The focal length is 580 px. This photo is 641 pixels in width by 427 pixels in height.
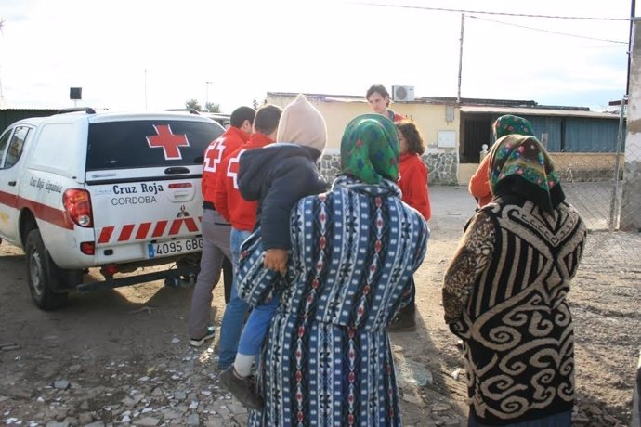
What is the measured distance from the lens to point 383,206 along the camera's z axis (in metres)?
2.07

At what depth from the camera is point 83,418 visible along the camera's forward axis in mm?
3572

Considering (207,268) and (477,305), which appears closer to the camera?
(477,305)

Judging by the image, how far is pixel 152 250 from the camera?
5.01 metres

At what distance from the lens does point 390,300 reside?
218 centimetres

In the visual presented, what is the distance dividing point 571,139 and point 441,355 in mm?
22733

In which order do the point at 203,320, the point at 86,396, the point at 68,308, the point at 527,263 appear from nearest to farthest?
the point at 527,263 → the point at 86,396 → the point at 203,320 → the point at 68,308

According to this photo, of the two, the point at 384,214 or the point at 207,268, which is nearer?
the point at 384,214

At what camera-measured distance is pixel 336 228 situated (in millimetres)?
2004

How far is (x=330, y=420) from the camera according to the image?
218cm

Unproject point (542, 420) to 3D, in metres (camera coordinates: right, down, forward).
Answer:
(1.01, 0.94, 2.63)

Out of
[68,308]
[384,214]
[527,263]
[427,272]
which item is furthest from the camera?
[427,272]

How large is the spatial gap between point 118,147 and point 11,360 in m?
1.91

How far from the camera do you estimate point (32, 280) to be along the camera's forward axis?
5574mm

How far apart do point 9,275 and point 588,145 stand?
950 inches

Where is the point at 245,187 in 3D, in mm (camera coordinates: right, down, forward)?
(-352, -120, 2719)

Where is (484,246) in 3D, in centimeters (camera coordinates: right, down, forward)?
(69, 14, 244)

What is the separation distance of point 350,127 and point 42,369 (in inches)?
134

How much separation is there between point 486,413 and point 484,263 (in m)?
0.73

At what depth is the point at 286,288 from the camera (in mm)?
2182

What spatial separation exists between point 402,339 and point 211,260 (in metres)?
1.73

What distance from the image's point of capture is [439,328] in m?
5.12

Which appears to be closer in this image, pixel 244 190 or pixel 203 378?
pixel 244 190
